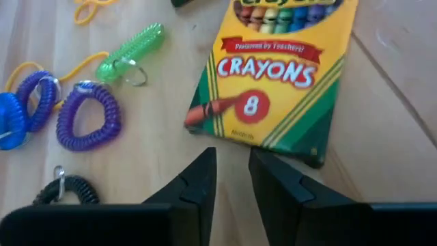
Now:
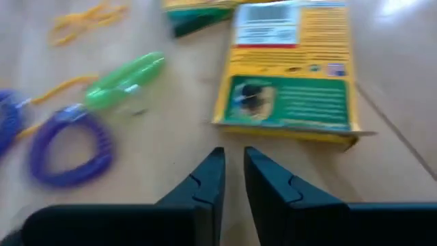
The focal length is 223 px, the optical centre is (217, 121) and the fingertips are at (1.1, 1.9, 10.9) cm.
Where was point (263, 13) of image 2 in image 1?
out of view
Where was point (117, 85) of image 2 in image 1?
[123, 59]
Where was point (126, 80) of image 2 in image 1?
[132, 53]
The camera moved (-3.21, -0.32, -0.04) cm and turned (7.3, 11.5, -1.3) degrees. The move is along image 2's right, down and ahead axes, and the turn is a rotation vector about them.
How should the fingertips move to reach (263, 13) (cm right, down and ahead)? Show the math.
Same point in image 1: out of view, so can't triangulate
Estimated depth: about 14.8 cm
Right of the camera = (x - centre x) * depth / focal length = (263 - 217) * 14.8 / 223 = 3.1 cm
Down from the camera = (y - centre y) * depth / focal length = (13 - 121) * 14.8 / 223 = -7.2 cm
From the fingertips = (right, down, depth) - fingertips = (3.1, -7.2, 14.8) - (1.1, 1.9, 10.9) = (2.0, -9.1, 3.9) cm
Between the fingers? no
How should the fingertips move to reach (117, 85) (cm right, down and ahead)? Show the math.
Same point in image 1: (123, 59)
Lens distortion: small
Without the rotation = (123, 59) rotated by (-7.3, -11.5, 1.3) degrees = (70, 81)
Disparity in x = 70 - 117 = -47 px
Pixels from centre = 70 - 217 = -147 px
Depth = (focal length * move right - pixels from centre * move ahead) / disparity = (223 * (-3.21) - (-147) * (-0.04)) / (-47) = (-715.83 - 5.88) / (-47) = -721.71 / (-47) = 15.4 cm
Right of the camera = (x - centre x) * depth / focal length = (117 - 217) * 15.4 / 223 = -6.9 cm
Down from the camera = (y - centre y) * depth / focal length = (85 - 121) * 15.4 / 223 = -2.5 cm
From the fingertips = (right, down, depth) - fingertips = (-6.9, -2.5, 15.4) - (1.1, 1.9, 10.9) = (-8.0, -4.4, 4.5) cm
Between the fingers? no
